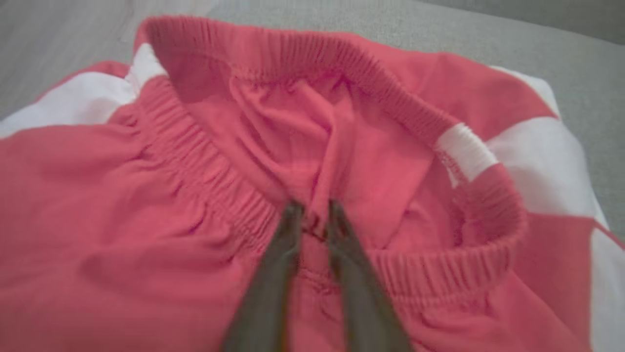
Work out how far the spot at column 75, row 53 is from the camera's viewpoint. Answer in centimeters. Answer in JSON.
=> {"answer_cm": 59.3}
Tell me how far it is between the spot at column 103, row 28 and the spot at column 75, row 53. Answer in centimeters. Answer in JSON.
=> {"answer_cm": 10.1}
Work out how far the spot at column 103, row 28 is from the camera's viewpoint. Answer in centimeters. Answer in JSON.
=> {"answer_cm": 61.7}
